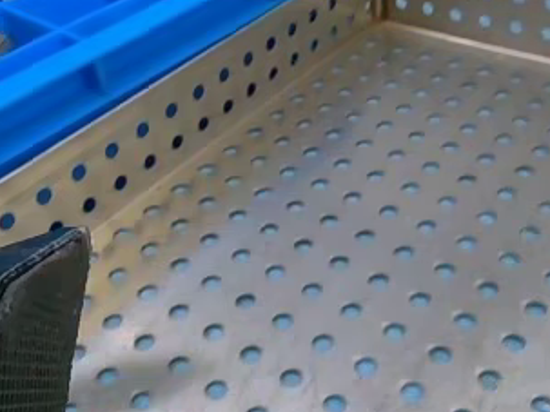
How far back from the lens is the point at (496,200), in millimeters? Somewhere near 253 mm.
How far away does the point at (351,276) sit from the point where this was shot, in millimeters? About 232 mm from the camera.
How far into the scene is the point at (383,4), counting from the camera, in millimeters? Maybe 362 mm.
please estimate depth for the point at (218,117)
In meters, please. 0.295 m or so.
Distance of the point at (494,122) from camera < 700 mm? Yes.
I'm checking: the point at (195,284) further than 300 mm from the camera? No.
